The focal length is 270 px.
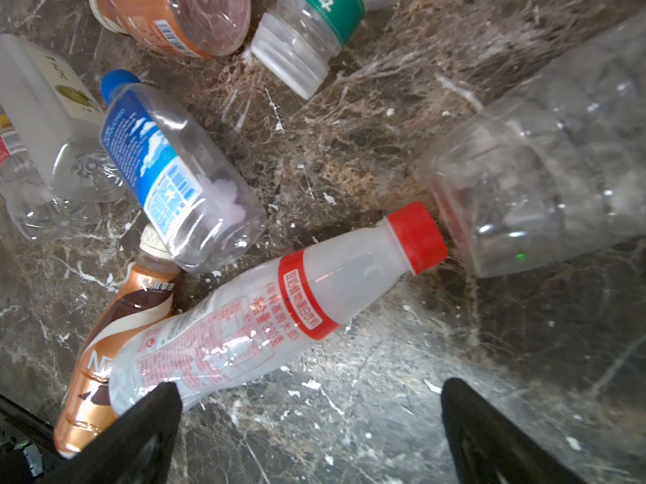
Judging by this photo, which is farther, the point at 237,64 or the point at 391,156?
the point at 237,64

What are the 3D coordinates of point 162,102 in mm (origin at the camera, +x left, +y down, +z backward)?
(105, -85, -171)

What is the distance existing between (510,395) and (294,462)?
138 millimetres

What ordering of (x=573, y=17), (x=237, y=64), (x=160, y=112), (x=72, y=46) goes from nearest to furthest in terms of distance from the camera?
(x=573, y=17) < (x=160, y=112) < (x=237, y=64) < (x=72, y=46)

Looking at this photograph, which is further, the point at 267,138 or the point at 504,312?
the point at 267,138

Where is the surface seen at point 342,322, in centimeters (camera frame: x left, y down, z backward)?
(-0.9, 3.7, -13.3)

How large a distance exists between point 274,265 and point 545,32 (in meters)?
0.16

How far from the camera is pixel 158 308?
7.60 inches

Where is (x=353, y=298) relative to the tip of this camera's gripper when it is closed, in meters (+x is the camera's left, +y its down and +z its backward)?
(-0.019, -0.025, -0.032)

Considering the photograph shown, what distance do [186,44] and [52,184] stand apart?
15.3 cm

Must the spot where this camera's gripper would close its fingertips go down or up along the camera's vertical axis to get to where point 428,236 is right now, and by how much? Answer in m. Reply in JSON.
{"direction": "up", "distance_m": 0.052}

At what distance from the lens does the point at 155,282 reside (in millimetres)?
191

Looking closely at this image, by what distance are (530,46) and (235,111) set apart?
0.17 meters

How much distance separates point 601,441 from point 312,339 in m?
0.13

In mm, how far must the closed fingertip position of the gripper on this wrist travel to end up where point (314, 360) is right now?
83

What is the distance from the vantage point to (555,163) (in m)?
0.09

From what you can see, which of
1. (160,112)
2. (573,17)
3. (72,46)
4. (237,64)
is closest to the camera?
(573,17)

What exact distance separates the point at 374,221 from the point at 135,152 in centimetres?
14.7

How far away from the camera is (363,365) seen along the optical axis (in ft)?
0.53

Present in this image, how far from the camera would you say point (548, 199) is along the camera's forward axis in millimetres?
92

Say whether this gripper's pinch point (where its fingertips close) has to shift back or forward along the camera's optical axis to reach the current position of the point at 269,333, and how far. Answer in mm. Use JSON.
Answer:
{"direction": "forward", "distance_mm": 33}

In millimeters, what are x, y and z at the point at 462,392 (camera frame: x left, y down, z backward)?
(-43, 43, -86)

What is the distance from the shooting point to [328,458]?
0.566 ft

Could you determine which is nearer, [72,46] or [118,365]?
[118,365]

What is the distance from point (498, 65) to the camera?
0.436 ft

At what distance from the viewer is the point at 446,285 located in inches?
5.66

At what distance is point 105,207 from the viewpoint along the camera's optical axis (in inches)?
10.48
